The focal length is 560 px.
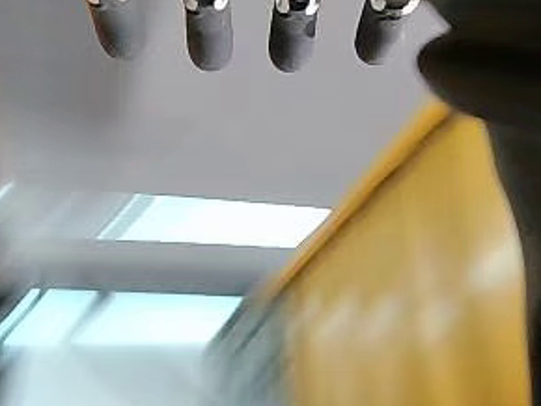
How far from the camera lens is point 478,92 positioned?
0.205 ft

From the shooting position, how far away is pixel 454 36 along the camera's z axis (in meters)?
0.07

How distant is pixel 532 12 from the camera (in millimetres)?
54

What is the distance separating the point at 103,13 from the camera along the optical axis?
0.16 meters

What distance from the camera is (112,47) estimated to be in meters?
0.18

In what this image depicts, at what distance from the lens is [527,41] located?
5.7 centimetres
